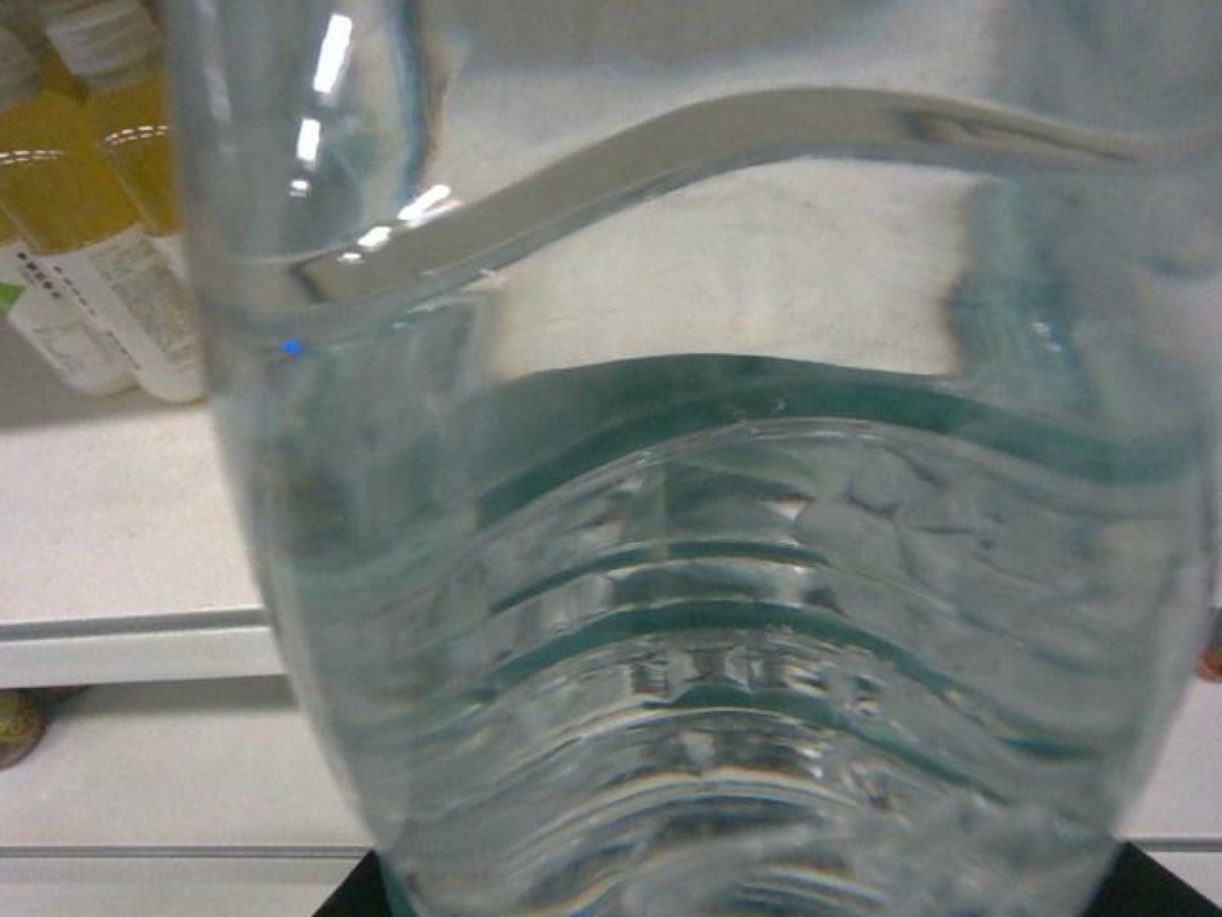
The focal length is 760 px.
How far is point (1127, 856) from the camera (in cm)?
7.9
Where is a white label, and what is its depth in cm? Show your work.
Pixel: (121, 281)
Endpoints: (112, 334), (178, 284)
Span in pixels = √((178 − 112)² + (334 − 284)²) = 83 px
Physical span ≈ 4.4 cm
Distance = focal length × physical span / span in pixels = 760 × 4.4 / 83 = 40.3 cm
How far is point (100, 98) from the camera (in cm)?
32.9
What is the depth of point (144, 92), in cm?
32.1
